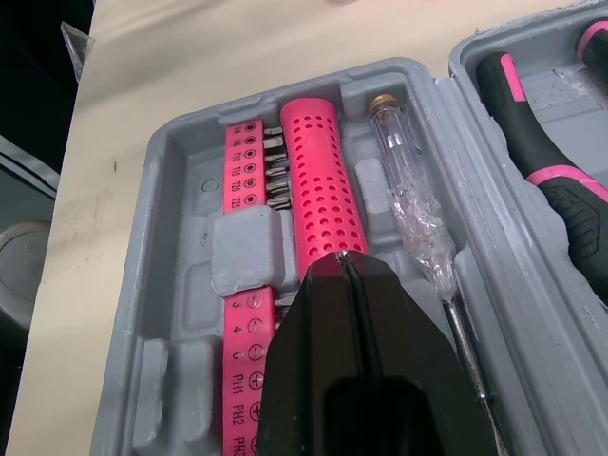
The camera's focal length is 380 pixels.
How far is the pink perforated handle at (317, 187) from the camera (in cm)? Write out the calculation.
Real span ≈ 2.1 cm
Opposite edges: (290, 191), (350, 183)
Span in the image = √((350 − 290)² + (191 − 183)²) = 61 px
Distance = focal length × real span ÷ span in the image = 380 × 2.1 ÷ 61 = 13.1 cm
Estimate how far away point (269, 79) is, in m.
0.20
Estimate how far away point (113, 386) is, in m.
0.11
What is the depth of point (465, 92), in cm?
13.6
